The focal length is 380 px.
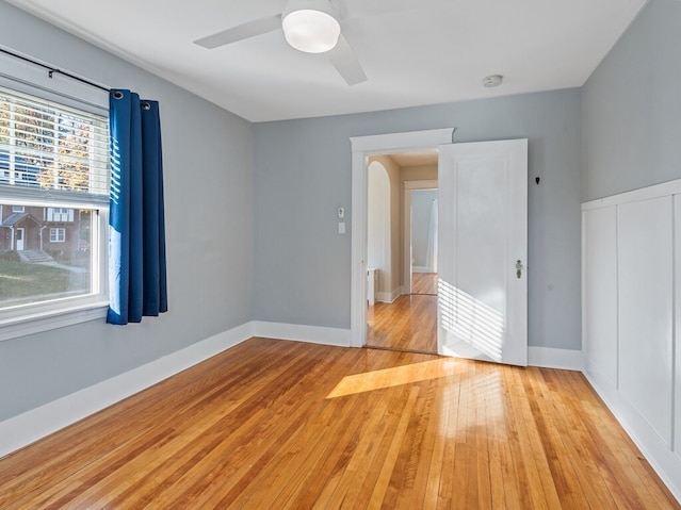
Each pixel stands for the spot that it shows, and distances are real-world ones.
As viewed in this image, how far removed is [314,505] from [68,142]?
260cm

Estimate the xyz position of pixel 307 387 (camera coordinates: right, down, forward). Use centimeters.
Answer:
(-27, 106, 305)

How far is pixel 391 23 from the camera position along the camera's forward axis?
2347mm

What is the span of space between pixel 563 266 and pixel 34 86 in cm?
416

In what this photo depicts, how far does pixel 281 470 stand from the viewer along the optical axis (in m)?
1.98

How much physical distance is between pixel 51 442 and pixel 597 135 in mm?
4281

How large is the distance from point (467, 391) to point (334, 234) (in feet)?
6.83

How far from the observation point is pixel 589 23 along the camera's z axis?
2339mm

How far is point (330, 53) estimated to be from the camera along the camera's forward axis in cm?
214

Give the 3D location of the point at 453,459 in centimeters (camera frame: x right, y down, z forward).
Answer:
(62, 112, 207)

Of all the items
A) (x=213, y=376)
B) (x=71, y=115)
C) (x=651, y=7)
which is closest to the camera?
(x=651, y=7)

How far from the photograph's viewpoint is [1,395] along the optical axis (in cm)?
211

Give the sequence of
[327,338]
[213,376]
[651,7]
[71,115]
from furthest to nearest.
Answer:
[327,338] → [213,376] → [71,115] → [651,7]

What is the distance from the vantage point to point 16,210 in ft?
7.24

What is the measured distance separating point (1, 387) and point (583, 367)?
4.22m

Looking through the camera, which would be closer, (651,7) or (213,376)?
(651,7)

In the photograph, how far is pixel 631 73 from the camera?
2317mm

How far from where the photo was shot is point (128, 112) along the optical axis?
268cm

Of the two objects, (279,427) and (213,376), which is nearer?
(279,427)

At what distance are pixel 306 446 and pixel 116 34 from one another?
2.86m

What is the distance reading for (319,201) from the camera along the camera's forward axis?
14.0 ft

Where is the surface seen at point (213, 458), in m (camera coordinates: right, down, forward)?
(-0.70, 1.12, 2.09)

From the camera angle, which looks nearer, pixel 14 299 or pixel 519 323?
pixel 14 299
